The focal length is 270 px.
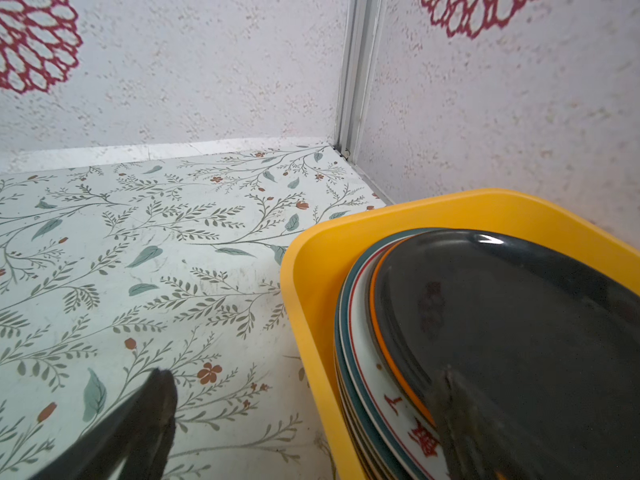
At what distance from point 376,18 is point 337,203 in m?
0.279

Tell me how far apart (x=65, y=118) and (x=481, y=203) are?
1.731ft

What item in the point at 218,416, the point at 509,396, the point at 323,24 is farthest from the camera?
the point at 323,24

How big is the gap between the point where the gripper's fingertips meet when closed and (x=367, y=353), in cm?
5.8

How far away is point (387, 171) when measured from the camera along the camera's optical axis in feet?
1.478

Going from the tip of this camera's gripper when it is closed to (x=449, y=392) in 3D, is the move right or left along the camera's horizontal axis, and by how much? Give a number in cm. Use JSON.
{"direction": "right", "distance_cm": 4.7}

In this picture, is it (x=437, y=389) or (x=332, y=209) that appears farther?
(x=332, y=209)

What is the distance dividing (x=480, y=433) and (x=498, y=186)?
0.902ft

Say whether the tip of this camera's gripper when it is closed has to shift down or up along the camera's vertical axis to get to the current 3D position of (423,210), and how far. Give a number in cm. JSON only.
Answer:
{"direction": "up", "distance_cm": 7.1}

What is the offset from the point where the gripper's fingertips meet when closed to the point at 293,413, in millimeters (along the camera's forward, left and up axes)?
(75, 12, -54)

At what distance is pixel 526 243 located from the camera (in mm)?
191

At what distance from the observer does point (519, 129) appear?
259 millimetres

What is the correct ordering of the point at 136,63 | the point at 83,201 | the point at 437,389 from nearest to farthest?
the point at 437,389
the point at 83,201
the point at 136,63

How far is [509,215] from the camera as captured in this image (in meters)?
0.246

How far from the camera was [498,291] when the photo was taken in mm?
166

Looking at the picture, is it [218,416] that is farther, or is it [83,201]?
[83,201]

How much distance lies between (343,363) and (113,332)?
0.569 ft

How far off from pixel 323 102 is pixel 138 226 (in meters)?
0.362

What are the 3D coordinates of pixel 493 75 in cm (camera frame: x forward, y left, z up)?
(27.0, -17.2, 15.4)

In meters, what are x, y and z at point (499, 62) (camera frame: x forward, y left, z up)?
(0.264, -0.174, 0.162)

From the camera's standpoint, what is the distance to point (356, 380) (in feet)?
0.438

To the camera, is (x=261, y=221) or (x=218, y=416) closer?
(x=218, y=416)

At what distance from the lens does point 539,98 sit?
240 millimetres

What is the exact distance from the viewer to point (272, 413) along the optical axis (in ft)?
0.553

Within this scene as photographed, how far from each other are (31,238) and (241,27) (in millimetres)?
354

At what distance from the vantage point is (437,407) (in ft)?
0.323

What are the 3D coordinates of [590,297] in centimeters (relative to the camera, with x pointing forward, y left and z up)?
(16.2, -15.6, -3.1)
